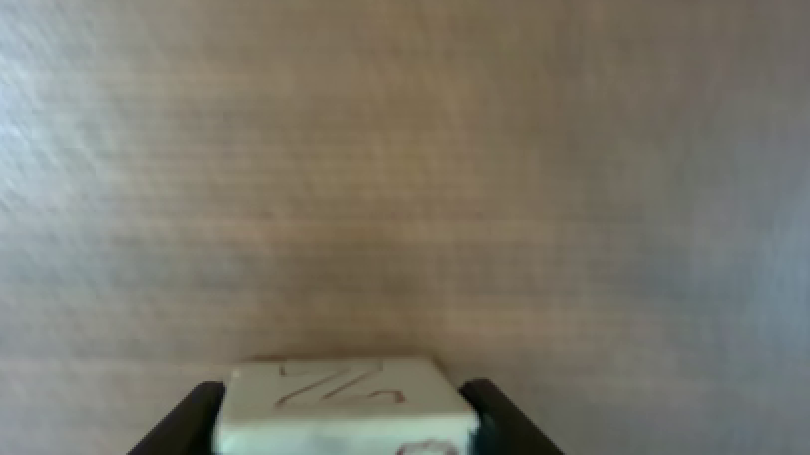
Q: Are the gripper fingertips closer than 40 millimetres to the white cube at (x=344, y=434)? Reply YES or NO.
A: YES
